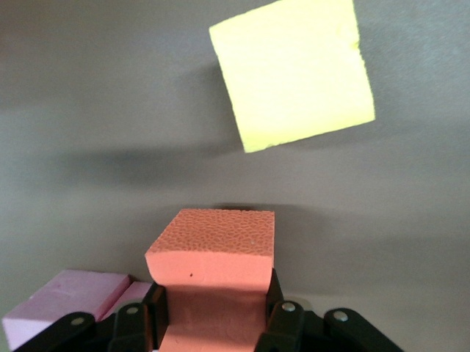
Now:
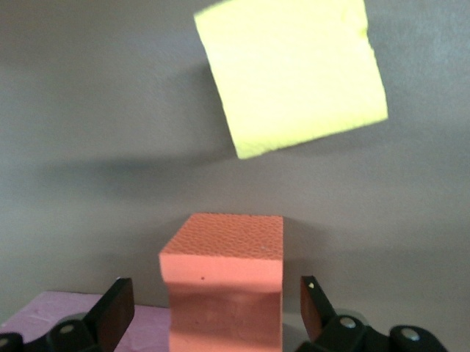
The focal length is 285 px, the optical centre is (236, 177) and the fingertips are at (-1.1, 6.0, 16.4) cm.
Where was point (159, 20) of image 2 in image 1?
[173, 23]
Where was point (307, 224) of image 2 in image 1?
[305, 211]
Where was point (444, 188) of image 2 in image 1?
[430, 180]
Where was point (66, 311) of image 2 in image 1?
[85, 287]
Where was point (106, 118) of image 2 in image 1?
[120, 112]
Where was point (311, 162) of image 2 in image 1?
[309, 156]
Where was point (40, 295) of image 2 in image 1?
[61, 273]
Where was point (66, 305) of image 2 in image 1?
[85, 282]
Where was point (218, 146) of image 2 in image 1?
[226, 139]
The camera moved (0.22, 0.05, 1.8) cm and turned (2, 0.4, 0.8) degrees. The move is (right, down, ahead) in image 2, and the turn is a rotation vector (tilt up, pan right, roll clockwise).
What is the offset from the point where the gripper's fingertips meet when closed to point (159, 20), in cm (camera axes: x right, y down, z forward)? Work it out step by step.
In image 1: (173, 23)
Lens distortion: small
With the camera's turn undone = (173, 23) rotated by (-2, -0.4, -0.8) degrees = (170, 36)
Disparity in y = 36 − 20 = 16 px
Pixels from centre = 36 − 177 = -141 px
Depth = (focal length × move down − pixels from centre × move ahead) ÷ disparity = (285 × 0.05 − (-141) × 1.8) ÷ 16 = (14.25 − (-253.8)) ÷ 16 = 268.05 ÷ 16 = 16.8 cm
Right of the camera = (x − centre x) × depth ÷ focal length = (159 − 236) × 16.8 ÷ 285 = -4.5 cm
Down from the camera = (y − centre y) × depth ÷ focal length = (20 − 177) × 16.8 ÷ 285 = -9.3 cm
From the fingertips = (right, down, depth) − fingertips = (-4.5, -9.3, 16.8) − (-1.1, 6.0, 16.4) = (-3.4, -15.3, 0.4) cm
If I closed now, would that point be between the fingertips? no
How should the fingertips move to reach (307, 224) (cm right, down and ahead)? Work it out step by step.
In image 1: (305, 211)
Lens distortion: small
With the camera's turn undone = (305, 211) rotated by (-2, -0.4, -0.8) degrees = (304, 220)
Disparity in y = 220 − 224 = -4 px, too small to triangulate
Depth by eye ≈ 18.2 cm
Right of the camera = (x − centre x) × depth ÷ focal length = (307 − 236) × 18.2 ÷ 285 = 4.5 cm
Down from the camera = (y − centre y) × depth ÷ focal length = (224 − 177) × 18.2 ÷ 285 = 3.0 cm
From the fingertips = (right, down, depth) − fingertips = (4.5, 3.0, 18.2) − (-1.1, 6.0, 16.4) = (5.6, -3.0, 1.8) cm
If I closed now, would that point be between the fingertips? no
